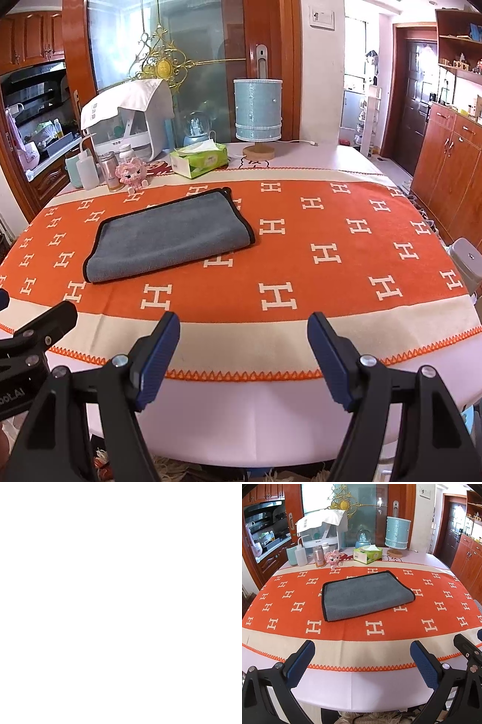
<question>Which has the lower depth value, the spot at (63, 337) or the spot at (403, 359)?</question>
<answer>the spot at (403, 359)</answer>
<question>Assess if the spot at (66, 315) is at a larger distance from the camera than the spot at (103, 164).</question>
<answer>nope</answer>
<question>Along the viewing direction, how far away is the spot at (435, 246)? A rough figure will do. Say it as you would aloud.</question>
<answer>three hundred forty-eight millimetres</answer>
<question>Estimate the camera's range to the spot at (335, 301). A rough figure will do. Say it as you would aloud.</question>
<answer>two hundred eighty-eight millimetres</answer>
<question>Say how far the spot at (63, 337) is from the spot at (116, 130). A rough figure will do. Say it as you would aloud.</question>
<answer>seven hundred millimetres</answer>
<question>Compute the depth of the spot at (116, 130) in camera coordinates. A rough figure will do. Say it as you would aloud.</question>
<answer>six hundred fifty-six millimetres</answer>
